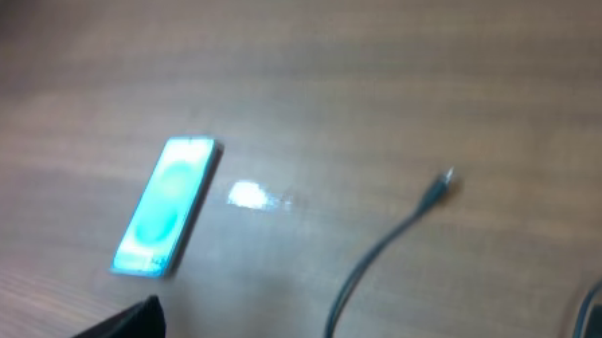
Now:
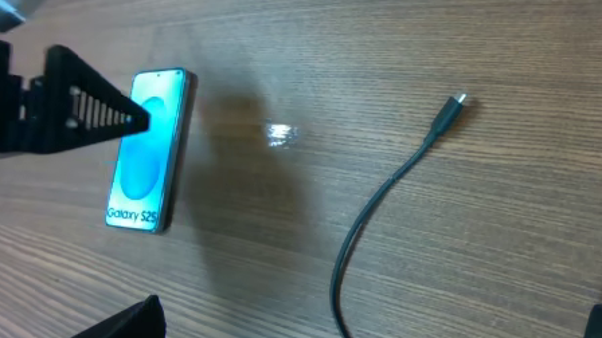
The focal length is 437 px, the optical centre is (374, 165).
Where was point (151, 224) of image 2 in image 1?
[158, 267]
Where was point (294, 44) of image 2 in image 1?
[313, 130]
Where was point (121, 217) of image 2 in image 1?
[130, 261]
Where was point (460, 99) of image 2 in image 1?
[447, 176]
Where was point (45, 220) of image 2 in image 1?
[44, 264]
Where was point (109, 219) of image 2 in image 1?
[117, 262]
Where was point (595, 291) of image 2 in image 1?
[554, 331]
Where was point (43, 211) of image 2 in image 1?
[45, 255]
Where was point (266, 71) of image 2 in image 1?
[286, 148]
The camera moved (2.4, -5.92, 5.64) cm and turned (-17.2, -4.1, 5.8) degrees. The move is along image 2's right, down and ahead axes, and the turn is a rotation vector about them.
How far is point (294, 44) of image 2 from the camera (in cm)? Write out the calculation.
In image 1: (313, 130)
Lens distortion: small
Without the rotation = (313, 130) rotated by (17.2, 4.1, -5.8) degrees = (331, -3)
Shift in y = -3 − 44 = -47 px
Pixels from centre = -3 − 165 = -168 px
Depth = (focal length × move down − pixels from centre × move ahead) / shift = (437 × (-5.92) − (-168) × 5.64) / (-47) = (-2587.04 − (-947.52)) / (-47) = -1639.52 / (-47) = 34.9 cm
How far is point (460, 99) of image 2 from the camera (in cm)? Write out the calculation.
In image 1: (447, 176)
Lens distortion: small
Without the rotation = (447, 176) rotated by (17.2, 4.1, -5.8) degrees = (477, 31)
Shift in y = 31 − 99 = -68 px
Pixels from centre = 31 − 165 = -134 px
Depth = (focal length × move down − pixels from centre × move ahead) / shift = (437 × (-5.92) − (-134) × 5.64) / (-68) = (-2587.04 − (-755.76)) / (-68) = -1831.28 / (-68) = 26.9 cm
